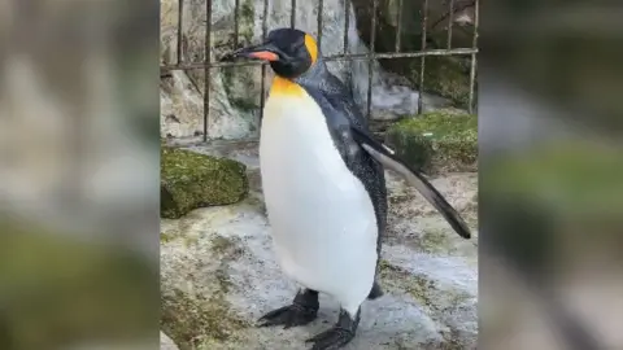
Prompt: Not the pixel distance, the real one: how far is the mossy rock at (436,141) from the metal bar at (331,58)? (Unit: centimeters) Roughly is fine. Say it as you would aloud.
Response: forty-three centimetres

